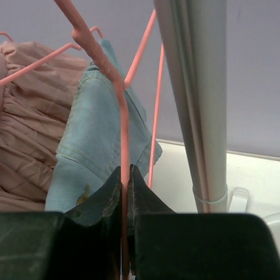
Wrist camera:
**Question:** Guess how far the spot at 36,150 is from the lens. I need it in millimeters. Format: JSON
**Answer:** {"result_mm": 298}

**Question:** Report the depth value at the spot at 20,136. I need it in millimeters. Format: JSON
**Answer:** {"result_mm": 281}

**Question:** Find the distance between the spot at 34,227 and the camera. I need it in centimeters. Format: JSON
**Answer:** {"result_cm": 3.2}

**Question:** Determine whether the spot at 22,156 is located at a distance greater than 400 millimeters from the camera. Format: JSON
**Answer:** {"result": false}

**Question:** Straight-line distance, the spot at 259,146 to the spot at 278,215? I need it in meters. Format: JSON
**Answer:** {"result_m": 0.253}

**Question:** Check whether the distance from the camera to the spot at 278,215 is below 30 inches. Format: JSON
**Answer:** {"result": true}

